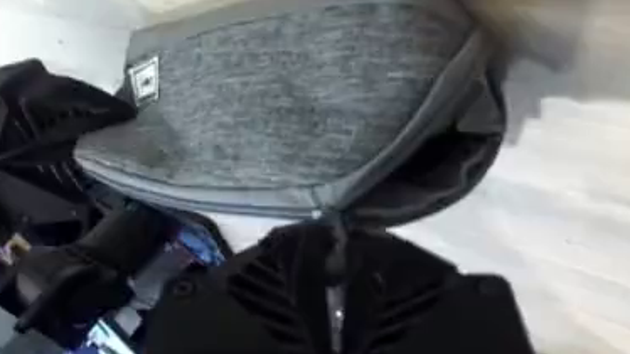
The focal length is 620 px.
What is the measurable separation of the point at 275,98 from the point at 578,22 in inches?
4.32

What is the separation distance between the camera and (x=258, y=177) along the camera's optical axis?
22.7 cm

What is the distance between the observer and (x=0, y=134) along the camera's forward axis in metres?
0.334

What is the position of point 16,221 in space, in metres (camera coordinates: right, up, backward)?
(-0.179, -0.027, -0.373)

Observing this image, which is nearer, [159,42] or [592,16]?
[592,16]

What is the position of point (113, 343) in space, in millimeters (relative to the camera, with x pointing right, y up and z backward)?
(-717, -593, -2199)

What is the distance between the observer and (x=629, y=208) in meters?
0.253

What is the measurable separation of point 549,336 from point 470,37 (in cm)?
22.0

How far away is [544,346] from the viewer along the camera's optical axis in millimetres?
369

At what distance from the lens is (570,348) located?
35.5cm

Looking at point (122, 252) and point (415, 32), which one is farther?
point (122, 252)

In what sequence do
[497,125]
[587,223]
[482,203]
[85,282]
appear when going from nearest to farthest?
1. [497,125]
2. [587,223]
3. [482,203]
4. [85,282]

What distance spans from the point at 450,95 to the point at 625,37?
60 mm

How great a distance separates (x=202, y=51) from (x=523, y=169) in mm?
152

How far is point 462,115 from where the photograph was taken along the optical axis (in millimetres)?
228

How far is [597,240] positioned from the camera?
0.914ft

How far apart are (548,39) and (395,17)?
0.056 metres

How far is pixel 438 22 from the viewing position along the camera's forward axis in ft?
0.701

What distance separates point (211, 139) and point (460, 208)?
0.463 ft

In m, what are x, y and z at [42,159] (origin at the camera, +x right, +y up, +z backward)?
(-0.151, 0.010, -0.346)

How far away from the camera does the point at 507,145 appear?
26.8 centimetres

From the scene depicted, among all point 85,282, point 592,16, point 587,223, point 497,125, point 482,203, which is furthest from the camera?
point 85,282
